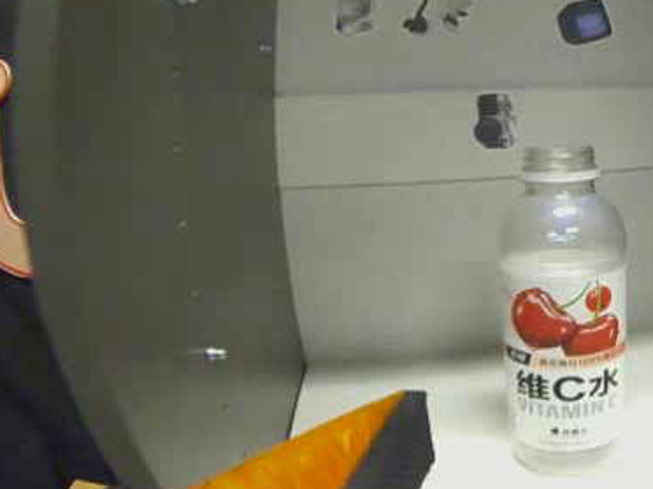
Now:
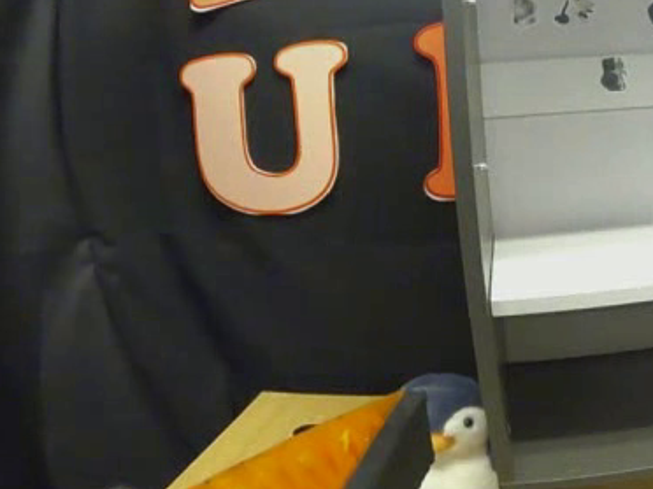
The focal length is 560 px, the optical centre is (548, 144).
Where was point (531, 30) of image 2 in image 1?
[363, 42]
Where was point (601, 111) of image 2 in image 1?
[470, 180]
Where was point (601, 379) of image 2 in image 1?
out of view
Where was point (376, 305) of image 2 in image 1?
hidden
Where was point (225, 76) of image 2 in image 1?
out of view
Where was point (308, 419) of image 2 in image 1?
out of view
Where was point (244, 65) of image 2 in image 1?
out of view
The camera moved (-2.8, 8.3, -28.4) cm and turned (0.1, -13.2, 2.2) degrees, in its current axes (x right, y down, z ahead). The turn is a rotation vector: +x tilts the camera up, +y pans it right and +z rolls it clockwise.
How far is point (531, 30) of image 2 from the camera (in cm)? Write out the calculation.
Match in image 1: (363, 42)
Lens distortion: too large to triangulate
Estimated depth ≈ 72.1 cm
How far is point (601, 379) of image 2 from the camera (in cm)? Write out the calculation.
Match in image 1: out of view, so can't triangulate
Estimated depth ≈ 63.1 cm
